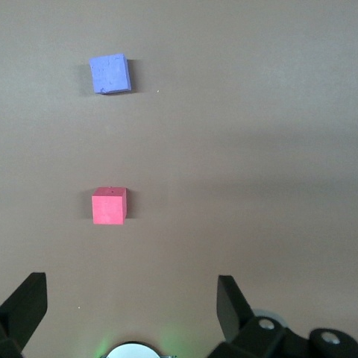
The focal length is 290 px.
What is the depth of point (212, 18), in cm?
52.6
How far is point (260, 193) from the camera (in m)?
0.607
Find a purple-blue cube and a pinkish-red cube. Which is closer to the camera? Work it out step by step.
Purple-blue cube: pixel (110, 74), depth ≈ 50.2 cm
Pinkish-red cube: pixel (110, 206), depth ≈ 56.6 cm
Compare the depths: 50.2 < 56.6
Closer: purple-blue cube
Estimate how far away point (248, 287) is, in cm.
66.4
